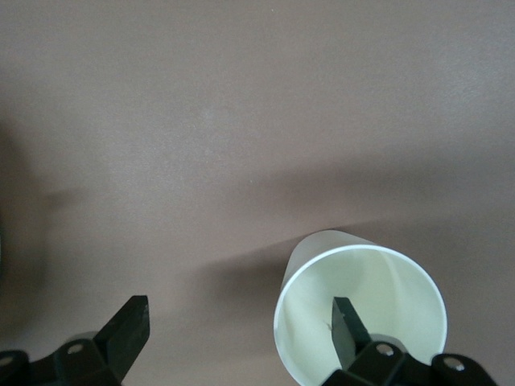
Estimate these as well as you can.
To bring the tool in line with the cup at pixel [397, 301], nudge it right.
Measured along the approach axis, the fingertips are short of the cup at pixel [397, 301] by 2.0 centimetres.
